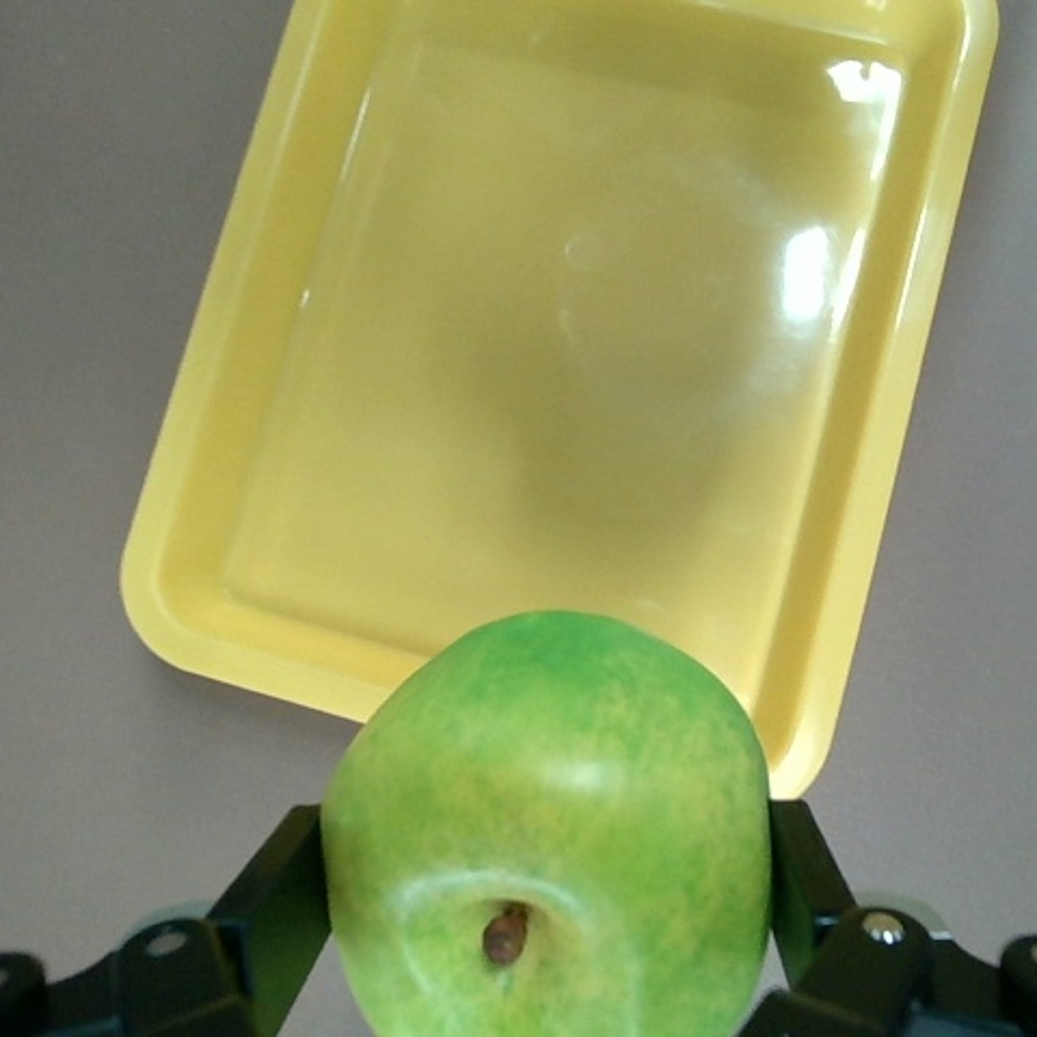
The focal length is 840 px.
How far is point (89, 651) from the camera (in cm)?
33.3
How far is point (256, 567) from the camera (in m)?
0.327
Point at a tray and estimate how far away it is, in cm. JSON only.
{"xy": [564, 314], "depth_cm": 32.9}
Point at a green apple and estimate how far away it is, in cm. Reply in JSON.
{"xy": [545, 819], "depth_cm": 12.3}
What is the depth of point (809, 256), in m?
0.326
